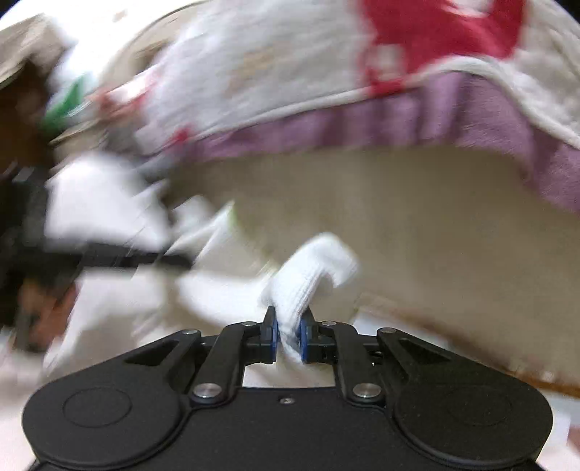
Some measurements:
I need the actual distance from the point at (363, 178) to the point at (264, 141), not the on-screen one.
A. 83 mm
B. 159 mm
B
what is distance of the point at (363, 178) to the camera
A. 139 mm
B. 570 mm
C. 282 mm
C
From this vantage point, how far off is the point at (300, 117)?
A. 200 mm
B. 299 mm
B
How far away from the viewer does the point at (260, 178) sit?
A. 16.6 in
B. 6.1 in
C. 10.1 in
A
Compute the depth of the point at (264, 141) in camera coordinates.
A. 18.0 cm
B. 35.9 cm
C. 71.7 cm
B
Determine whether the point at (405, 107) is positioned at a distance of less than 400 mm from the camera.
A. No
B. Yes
B
